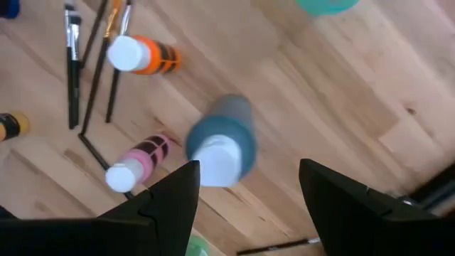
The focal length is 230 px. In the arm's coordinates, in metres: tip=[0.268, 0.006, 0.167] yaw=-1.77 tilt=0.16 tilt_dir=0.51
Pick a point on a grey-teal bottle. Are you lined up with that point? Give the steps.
Grey-teal bottle: pixel (224, 145)
Spot straight below the gripper: (256, 109)
Error right in the picture ≈ -0.017 m
Error up in the picture ≈ 0.005 m (as if seen from straight overhead; perspective puts the point's pixel below the landing spot)
Picture right, in the arm's axes = (cos(yaw), sin(yaw)) = (cos(-1.77), sin(-1.77)) = (-0.198, -0.980)
Picture up, in the arm's axes = (-sin(yaw), cos(yaw)) = (0.980, -0.198)
Move = error right × picture right + error up × picture up = -0.017 × (-0.198, -0.980) + 0.005 × (0.980, -0.198) = (0.008, 0.016) m
Goal = tip + move = (0.268, 0.006) + (0.008, 0.016) = (0.276, 0.022) m
Length of the move = √(0.008² + 0.016²) = 0.018 m
Lined up (within 0.02 m)? 0.018 < 0.02, so yes
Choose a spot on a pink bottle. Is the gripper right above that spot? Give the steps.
Pink bottle: pixel (136, 165)
Spot straight below the gripper: (256, 109)
Error right in the picture ≈ -0.110 m
Error up in the picture ≈ -0.042 m
Picture right, in the arm's axes = (cos(yaw), sin(yaw)) = (cos(-1.77), sin(-1.77)) = (-0.198, -0.980)
Picture up, in the arm's axes = (-sin(yaw), cos(yaw)) = (0.980, -0.198)
Move = error right × picture right + error up × picture up = -0.110 × (-0.198, -0.980) + (-0.042) × (0.980, -0.198) = (-0.019, 0.116) m
Goal = tip + move = (0.268, 0.006) + (-0.019, 0.116) = (0.249, 0.122) m
Length of the move = √((-0.019)² + 0.116²) = 0.118 m
Lined up (within 0.02 m)? 0.118 ≥ 0.02, so no
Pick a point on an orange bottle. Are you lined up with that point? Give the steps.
Orange bottle: pixel (138, 54)
Spot straight below the gripper: (256, 109)
Error right in the picture ≈ -0.092 m
Error up in the picture ≈ 0.057 m
Picture right, in the arm's axes = (cos(yaw), sin(yaw)) = (cos(-1.77), sin(-1.77)) = (-0.198, -0.980)
Picture up, in the arm's axes = (-sin(yaw), cos(yaw)) = (0.980, -0.198)
Move = error right × picture right + error up × picture up = -0.092 × (-0.198, -0.980) + 0.057 × (0.980, -0.198) = (0.074, 0.079) m
Goal = tip + move = (0.268, 0.006) + (0.074, 0.079) = (0.342, 0.085) m
Length of the move = √(0.074² + 0.079²) = 0.108 m
Lined up (within 0.02 m)? 0.108 ≥ 0.02, so no
